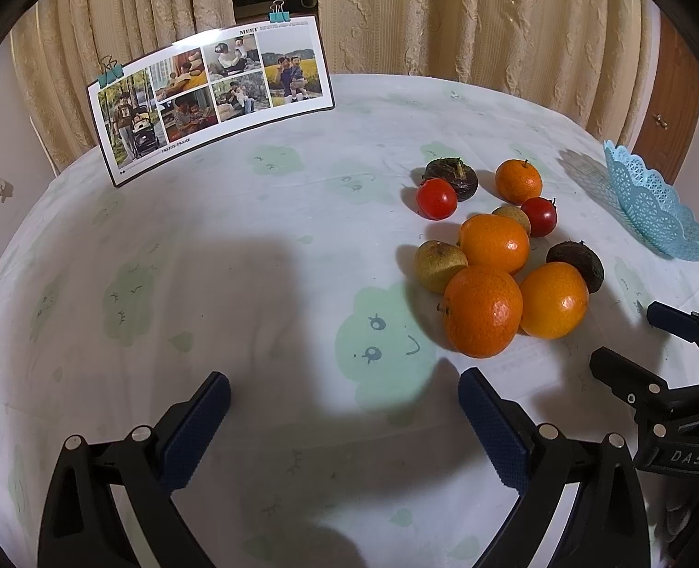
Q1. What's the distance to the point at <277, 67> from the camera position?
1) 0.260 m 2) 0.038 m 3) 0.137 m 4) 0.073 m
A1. 1

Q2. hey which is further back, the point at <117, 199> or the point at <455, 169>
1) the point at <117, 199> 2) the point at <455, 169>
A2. 1

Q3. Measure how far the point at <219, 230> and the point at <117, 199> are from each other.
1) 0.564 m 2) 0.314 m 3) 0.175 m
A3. 3

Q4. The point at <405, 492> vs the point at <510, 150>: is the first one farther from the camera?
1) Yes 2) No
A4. 2

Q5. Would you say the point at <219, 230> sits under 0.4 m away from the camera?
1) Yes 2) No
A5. 1

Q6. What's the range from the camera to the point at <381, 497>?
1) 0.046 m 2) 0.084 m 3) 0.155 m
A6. 2

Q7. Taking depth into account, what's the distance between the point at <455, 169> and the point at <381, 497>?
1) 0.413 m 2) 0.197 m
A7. 2

